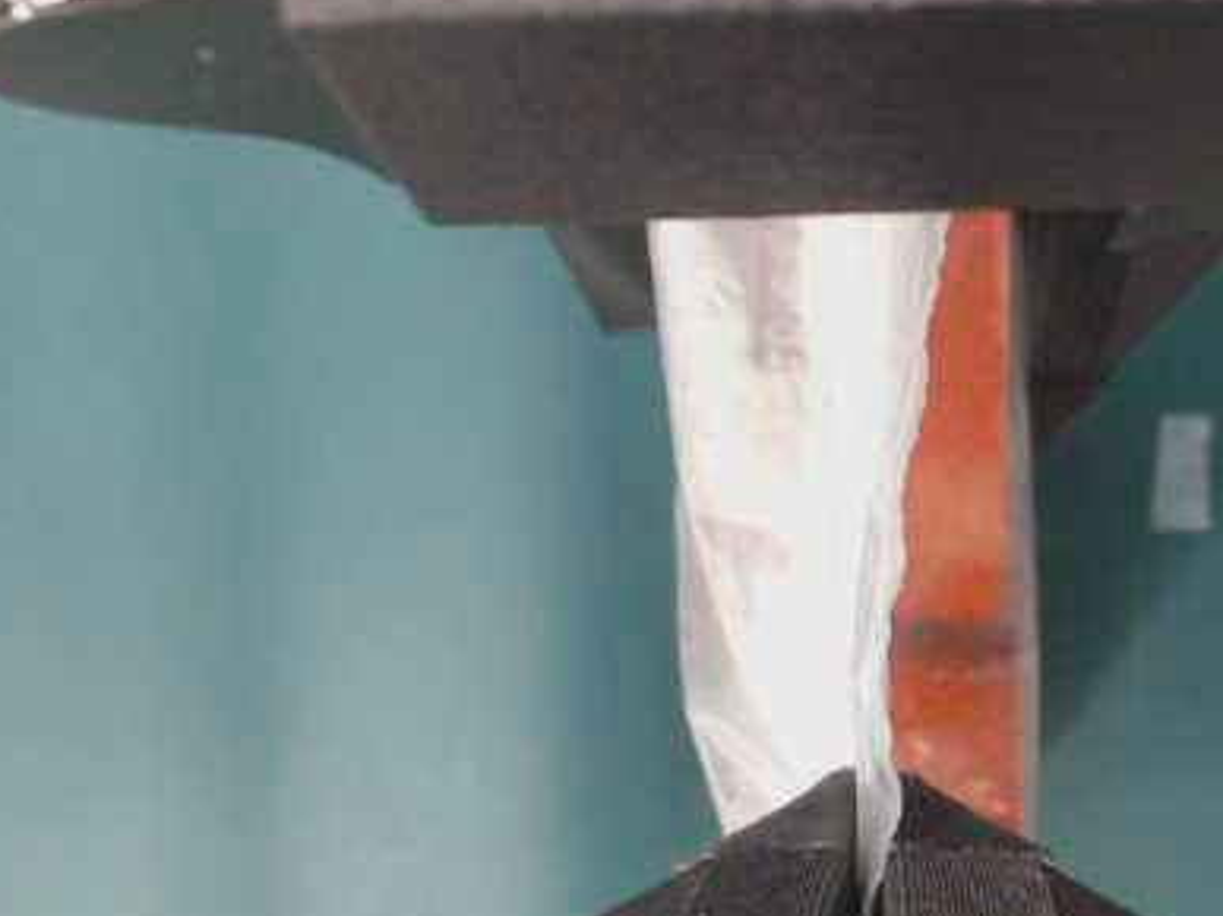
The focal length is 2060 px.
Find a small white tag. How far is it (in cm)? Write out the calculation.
Pixel: (1180, 506)
Edges: (1181, 415), (1181, 532)
Apparent span = 532 − 415 = 117 px
Physical span ≈ 1.9 cm
Depth = focal length × physical span ÷ apparent span = 2060 × 1.9 ÷ 117 = 33.5 cm
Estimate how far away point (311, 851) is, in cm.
35.8
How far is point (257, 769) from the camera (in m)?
0.352
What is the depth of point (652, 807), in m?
0.354
